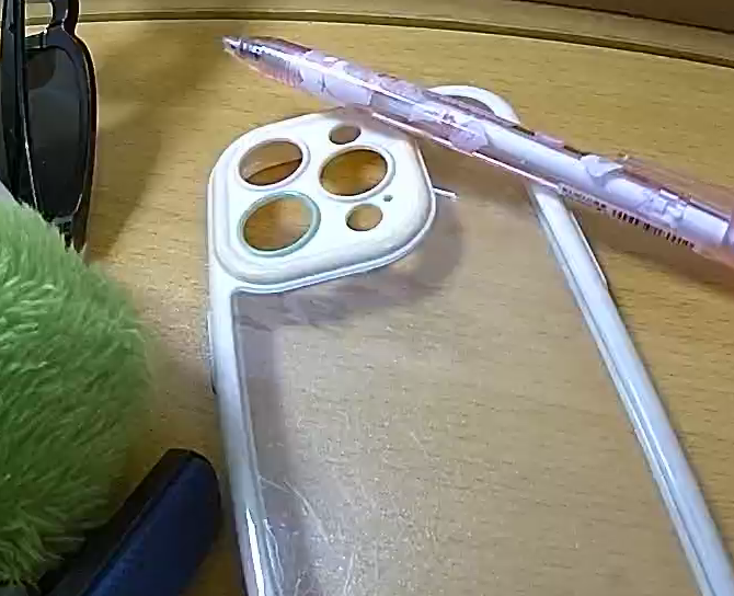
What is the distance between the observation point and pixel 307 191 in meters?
0.146

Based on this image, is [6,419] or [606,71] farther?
[606,71]

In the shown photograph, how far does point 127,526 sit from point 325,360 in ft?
0.175

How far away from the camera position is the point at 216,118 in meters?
0.177

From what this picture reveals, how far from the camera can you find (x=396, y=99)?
14.8 centimetres

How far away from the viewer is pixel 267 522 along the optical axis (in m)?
0.115

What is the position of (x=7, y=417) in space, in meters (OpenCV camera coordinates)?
(-0.048, 0.016, 0.080)

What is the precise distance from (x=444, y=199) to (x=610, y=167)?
3.8 centimetres

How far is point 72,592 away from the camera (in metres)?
0.077

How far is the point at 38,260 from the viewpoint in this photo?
90mm

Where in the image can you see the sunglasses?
(41, 16)

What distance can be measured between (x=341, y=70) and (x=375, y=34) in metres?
0.040

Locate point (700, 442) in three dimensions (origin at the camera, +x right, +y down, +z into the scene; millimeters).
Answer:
(58, 27, 108)

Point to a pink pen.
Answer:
(561, 170)

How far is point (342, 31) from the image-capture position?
19.1 centimetres

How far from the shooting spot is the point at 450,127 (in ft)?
0.467

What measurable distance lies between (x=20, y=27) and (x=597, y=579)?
17.9cm

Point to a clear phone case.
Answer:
(451, 455)

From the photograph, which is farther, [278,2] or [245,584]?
[278,2]

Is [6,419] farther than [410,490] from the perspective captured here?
No
